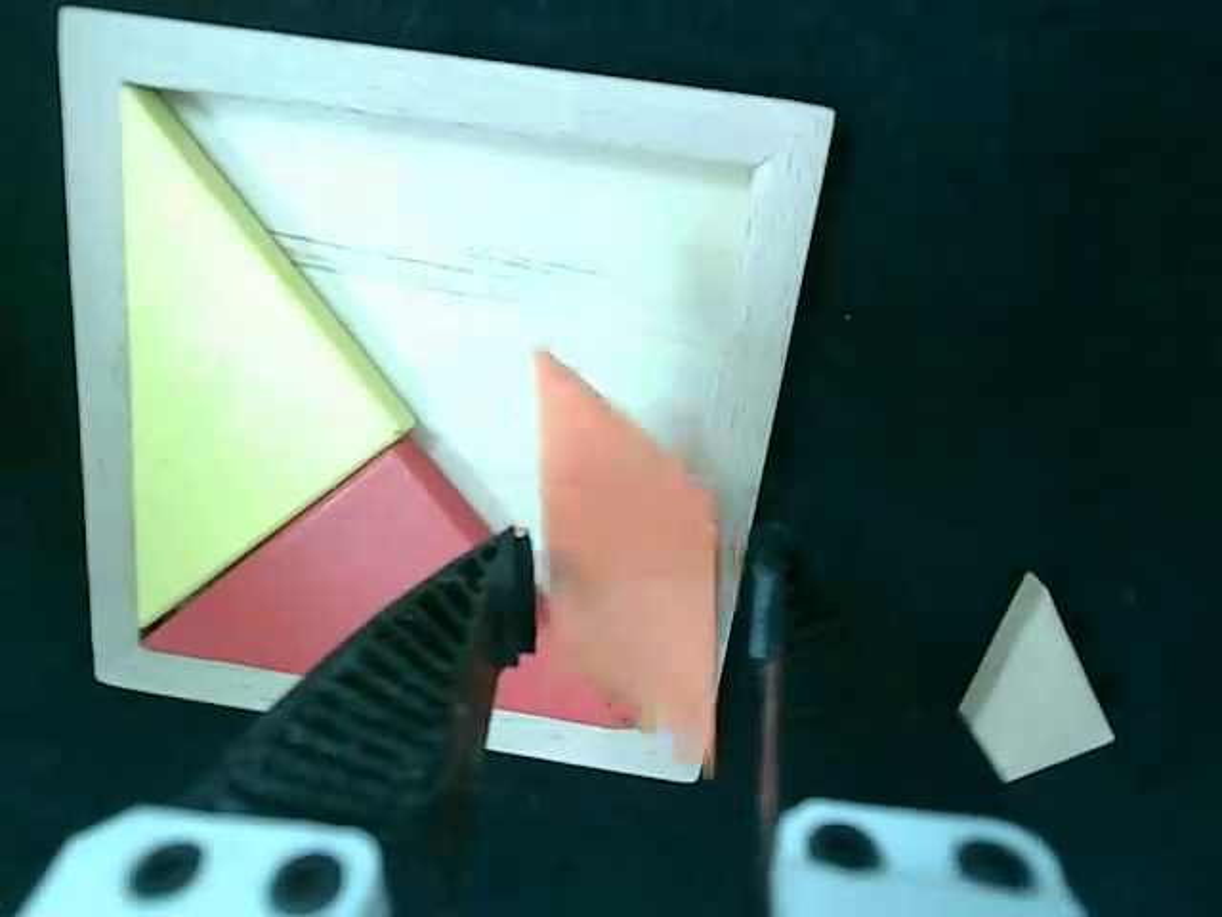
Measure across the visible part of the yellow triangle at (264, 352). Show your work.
Real size ≈ 3.9 cm
Endpoints: (131, 357), (358, 349)
Size in pixels = √((358 - 131)² + (357 - 349)²) = 227 px
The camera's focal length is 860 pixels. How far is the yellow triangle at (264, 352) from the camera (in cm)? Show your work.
Depth = focal length · real size / size in pixels = 860 · 3.9 / 227 = 14.8 cm
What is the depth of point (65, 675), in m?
0.177
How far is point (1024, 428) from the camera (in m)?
0.146
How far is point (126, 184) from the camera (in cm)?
14.3
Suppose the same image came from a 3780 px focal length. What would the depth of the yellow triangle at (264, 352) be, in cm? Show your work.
Depth = focal length · real size / size in pixels = 3780 · 3.9 / 227 = 64.9 cm
